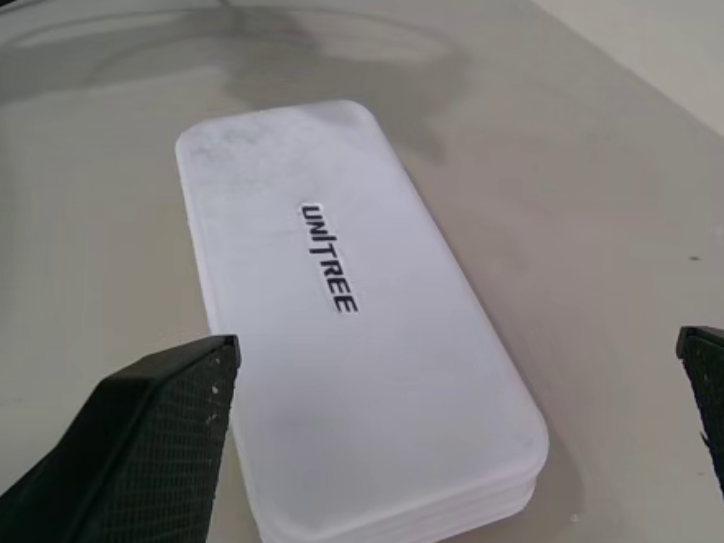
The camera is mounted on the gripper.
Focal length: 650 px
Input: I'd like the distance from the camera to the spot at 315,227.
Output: 9.0 inches
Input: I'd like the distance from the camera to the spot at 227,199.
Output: 9.4 inches
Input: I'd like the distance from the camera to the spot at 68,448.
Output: 2.6 inches
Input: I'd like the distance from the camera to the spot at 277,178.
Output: 9.8 inches
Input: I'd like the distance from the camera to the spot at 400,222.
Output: 9.1 inches
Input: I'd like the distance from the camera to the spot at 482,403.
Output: 6.9 inches
